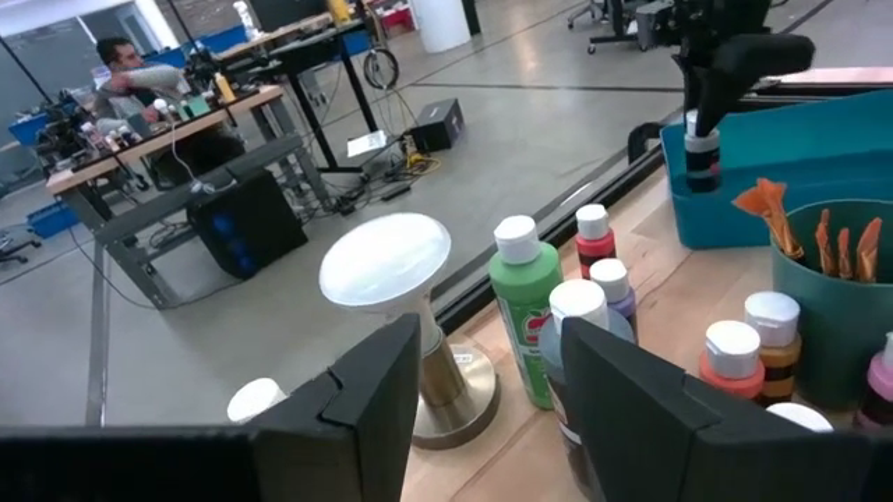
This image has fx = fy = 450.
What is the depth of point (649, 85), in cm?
317.7
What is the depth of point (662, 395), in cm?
6.7
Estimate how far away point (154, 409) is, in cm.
187.2
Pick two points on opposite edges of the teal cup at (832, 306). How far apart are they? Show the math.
Real size ≈ 13.5 cm
Edge pixels: (832, 201), (832, 409)
Size in pixels = 409 − 201 = 208 px
